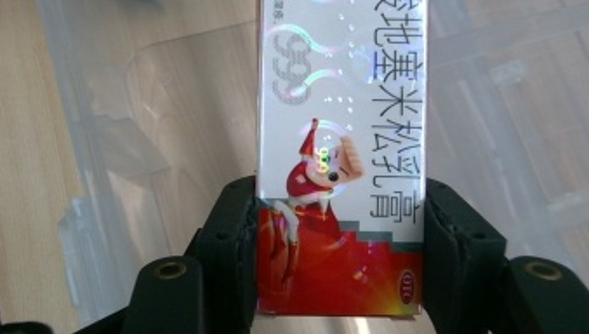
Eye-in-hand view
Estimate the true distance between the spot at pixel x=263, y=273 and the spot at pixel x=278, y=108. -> roughly 1.5 in
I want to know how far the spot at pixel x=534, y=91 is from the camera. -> roughly 12.0 in
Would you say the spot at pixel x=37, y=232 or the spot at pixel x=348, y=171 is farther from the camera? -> the spot at pixel x=37, y=232
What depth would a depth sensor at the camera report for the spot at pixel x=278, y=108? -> roughly 3.6 in
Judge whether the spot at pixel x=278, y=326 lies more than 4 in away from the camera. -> yes
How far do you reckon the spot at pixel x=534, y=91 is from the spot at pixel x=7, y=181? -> roughly 15.5 in
